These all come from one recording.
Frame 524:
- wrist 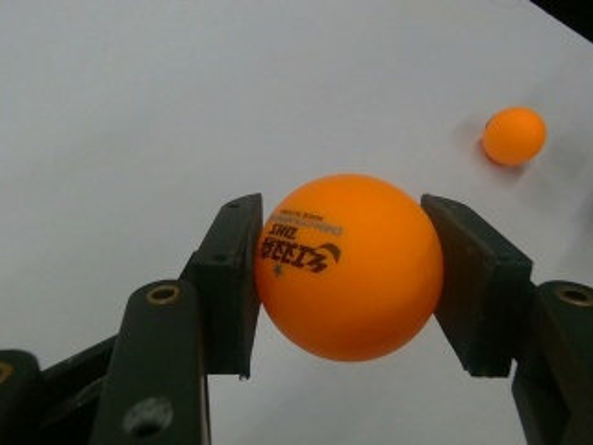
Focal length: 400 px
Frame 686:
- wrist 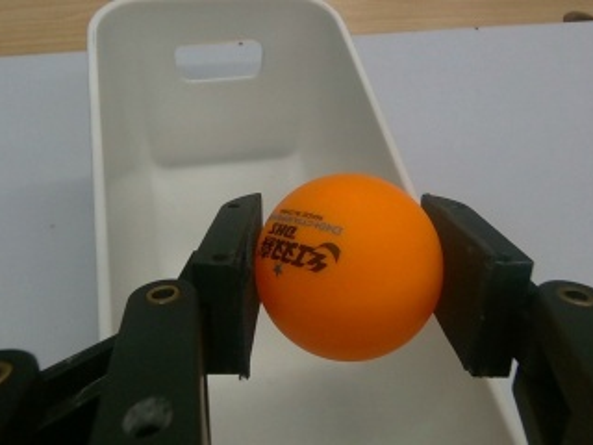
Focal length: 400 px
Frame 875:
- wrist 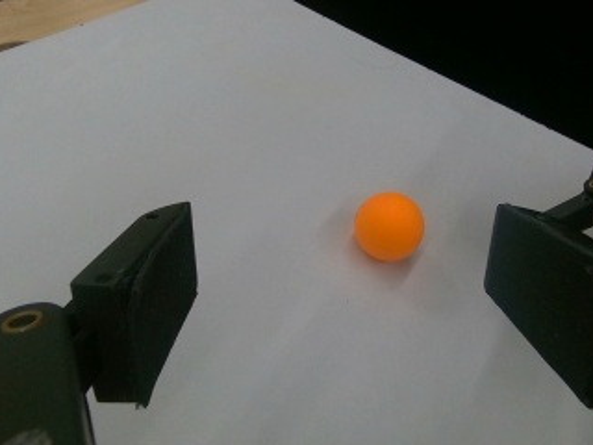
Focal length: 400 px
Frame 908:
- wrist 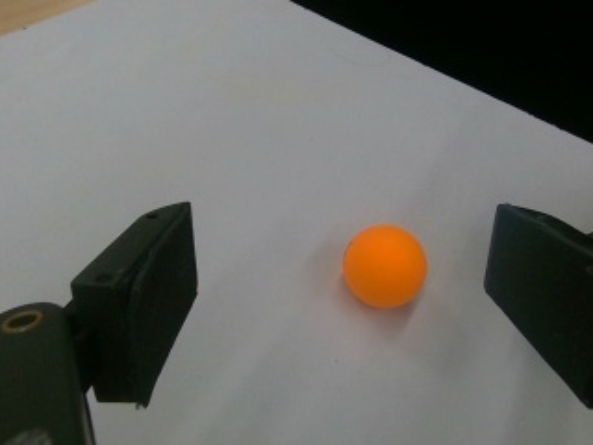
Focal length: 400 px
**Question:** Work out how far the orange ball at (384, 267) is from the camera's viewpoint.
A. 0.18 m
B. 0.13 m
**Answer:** A. 0.18 m

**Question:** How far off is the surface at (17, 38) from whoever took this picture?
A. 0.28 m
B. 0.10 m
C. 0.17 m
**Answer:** A. 0.28 m

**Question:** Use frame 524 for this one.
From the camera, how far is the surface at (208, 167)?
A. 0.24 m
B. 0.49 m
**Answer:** A. 0.24 m

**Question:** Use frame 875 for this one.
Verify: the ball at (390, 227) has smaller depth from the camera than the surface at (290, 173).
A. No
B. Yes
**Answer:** B. Yes

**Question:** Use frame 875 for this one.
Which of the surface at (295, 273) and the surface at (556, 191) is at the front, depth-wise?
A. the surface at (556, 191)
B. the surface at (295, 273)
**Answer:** B. the surface at (295, 273)

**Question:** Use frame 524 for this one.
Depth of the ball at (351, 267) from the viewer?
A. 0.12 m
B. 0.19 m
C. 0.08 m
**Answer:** C. 0.08 m

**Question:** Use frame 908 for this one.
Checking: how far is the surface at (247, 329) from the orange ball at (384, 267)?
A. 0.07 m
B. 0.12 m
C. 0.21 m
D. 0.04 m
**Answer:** A. 0.07 m

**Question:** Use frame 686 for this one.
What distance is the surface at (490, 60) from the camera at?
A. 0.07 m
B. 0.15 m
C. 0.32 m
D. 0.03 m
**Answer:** C. 0.32 m

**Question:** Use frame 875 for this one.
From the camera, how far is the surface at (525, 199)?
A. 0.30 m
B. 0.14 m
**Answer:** A. 0.30 m

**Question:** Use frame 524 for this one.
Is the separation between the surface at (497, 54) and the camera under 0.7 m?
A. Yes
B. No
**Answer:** A. Yes

